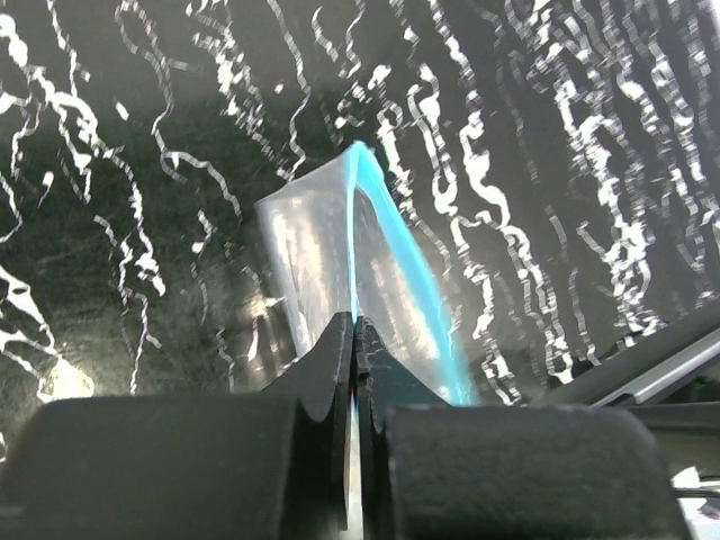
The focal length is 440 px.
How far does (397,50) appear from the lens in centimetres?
34.6

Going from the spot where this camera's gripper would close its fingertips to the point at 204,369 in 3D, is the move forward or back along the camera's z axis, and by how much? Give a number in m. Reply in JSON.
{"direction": "forward", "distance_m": 0.122}

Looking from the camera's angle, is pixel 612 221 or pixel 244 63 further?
pixel 612 221

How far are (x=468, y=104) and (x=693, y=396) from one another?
1.128 feet

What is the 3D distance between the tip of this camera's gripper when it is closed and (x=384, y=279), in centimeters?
18.5

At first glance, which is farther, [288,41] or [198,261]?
[288,41]

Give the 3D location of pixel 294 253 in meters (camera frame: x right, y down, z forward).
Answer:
(-0.046, -0.014, 0.303)

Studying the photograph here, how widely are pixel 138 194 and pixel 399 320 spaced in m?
0.194

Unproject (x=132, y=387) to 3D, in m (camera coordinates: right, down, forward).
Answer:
(-0.135, 0.067, 0.256)

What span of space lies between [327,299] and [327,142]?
0.114 metres

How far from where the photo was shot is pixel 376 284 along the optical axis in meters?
0.331

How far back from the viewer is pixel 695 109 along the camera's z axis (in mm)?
477

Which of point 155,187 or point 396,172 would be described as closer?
point 155,187

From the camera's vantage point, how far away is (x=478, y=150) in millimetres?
364

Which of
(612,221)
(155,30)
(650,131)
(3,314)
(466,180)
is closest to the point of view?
(3,314)

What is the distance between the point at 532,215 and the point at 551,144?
73mm

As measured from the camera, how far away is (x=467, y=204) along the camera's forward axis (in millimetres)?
355

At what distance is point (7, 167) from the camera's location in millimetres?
245

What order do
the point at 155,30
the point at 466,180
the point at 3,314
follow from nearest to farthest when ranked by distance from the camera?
the point at 3,314 < the point at 155,30 < the point at 466,180

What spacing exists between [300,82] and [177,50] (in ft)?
0.273

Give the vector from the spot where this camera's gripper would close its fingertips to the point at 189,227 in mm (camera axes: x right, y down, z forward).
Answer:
(-107, -49, 127)

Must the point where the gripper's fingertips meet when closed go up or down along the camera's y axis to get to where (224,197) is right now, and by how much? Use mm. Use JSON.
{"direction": "up", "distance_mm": 69}

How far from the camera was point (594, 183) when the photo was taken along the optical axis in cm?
40.9

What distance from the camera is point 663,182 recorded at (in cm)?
44.5

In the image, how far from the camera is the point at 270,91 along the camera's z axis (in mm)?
305

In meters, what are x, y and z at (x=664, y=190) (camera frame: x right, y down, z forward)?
(0.310, -0.085, 0.444)

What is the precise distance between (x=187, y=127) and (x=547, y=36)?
1.110 ft
